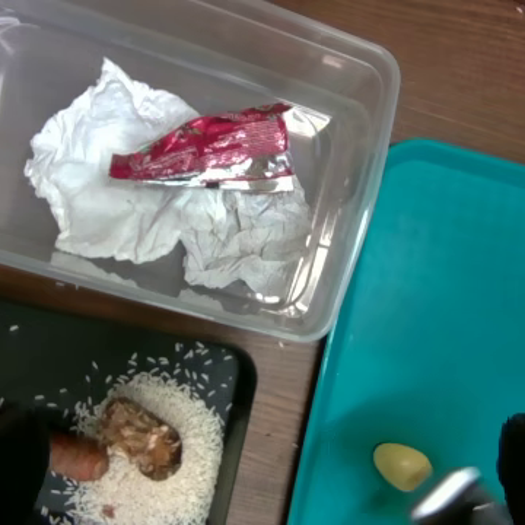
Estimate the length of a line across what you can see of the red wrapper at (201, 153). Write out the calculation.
True size ≈ 4.7 cm
Edges: (201, 117), (201, 185)
Size in the image = 185 − 117 = 68 px
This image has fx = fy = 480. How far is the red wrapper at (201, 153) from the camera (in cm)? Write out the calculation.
Distance from the camera = focal length × true size ÷ size in the image = 480 × 4.7 ÷ 68 = 33.2 cm
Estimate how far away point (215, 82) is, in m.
0.372
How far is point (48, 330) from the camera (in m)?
0.355
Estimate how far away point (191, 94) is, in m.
0.370
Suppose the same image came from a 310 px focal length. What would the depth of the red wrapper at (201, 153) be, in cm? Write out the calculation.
Distance from the camera = focal length × true size ÷ size in the image = 310 × 4.7 ÷ 68 = 21.4 cm
